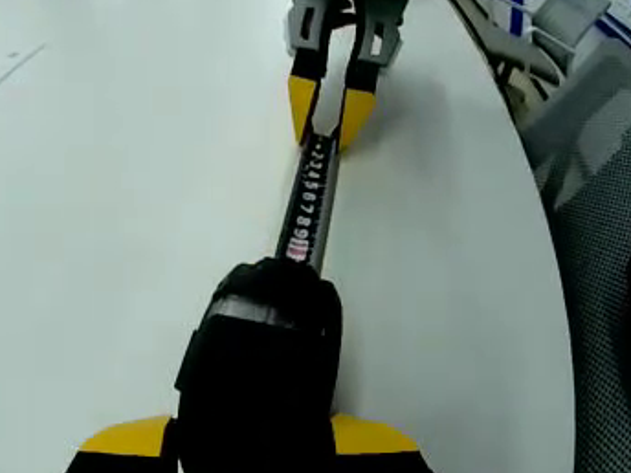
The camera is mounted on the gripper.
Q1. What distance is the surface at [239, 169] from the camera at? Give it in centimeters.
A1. 26.8 cm

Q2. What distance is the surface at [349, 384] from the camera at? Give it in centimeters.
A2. 18.9 cm

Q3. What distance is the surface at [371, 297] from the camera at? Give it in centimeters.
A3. 22.2 cm

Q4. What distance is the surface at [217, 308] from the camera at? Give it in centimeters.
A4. 10.1 cm

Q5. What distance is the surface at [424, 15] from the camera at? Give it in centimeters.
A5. 56.6 cm

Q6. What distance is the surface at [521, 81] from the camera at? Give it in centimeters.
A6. 205.5 cm

